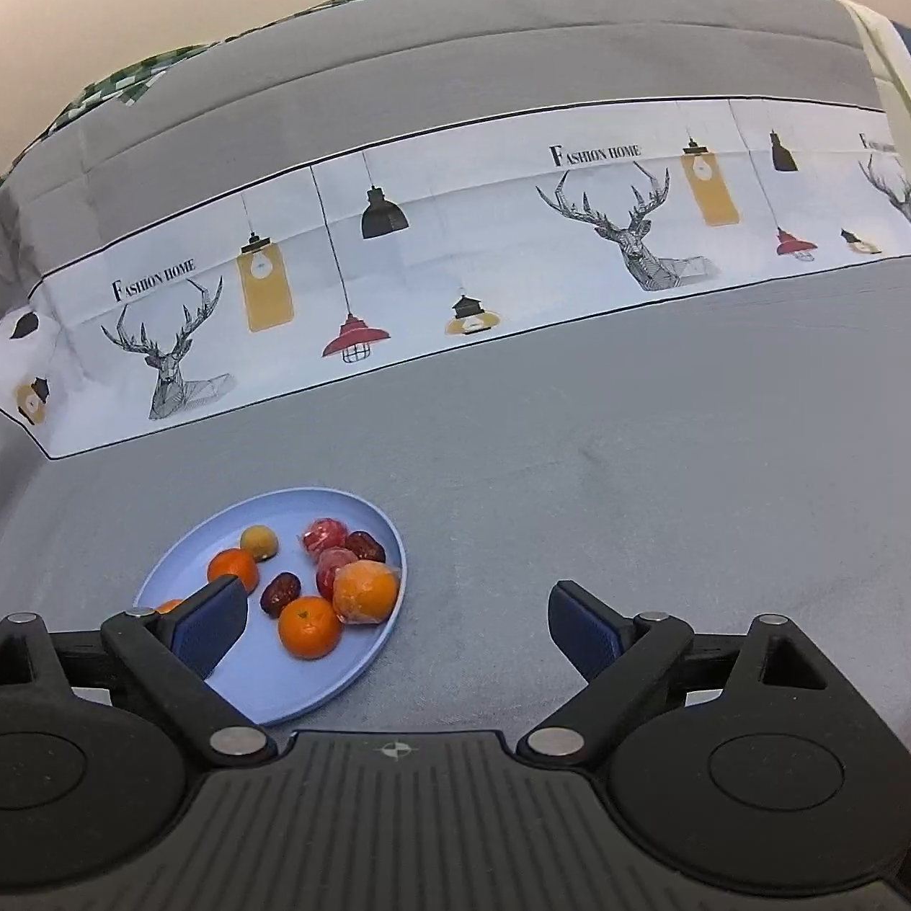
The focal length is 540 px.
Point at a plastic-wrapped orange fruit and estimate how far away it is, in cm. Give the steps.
Pixel: (365, 594)
Edges: (333, 591), (397, 591)
Apparent span = 397 - 333 = 64 px
Actual span: about 3.7 cm
Depth = focal length * actual span / apparent span = 540 * 3.7 / 64 = 31.2 cm
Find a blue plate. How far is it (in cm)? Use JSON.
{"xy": [272, 686], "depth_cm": 30.1}
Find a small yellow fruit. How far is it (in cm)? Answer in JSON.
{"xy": [260, 543], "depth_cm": 38.3}
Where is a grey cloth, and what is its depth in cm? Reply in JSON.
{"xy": [332, 81], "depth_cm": 57.9}
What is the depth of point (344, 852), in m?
0.041
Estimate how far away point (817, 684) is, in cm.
6.3
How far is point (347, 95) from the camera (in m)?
0.587
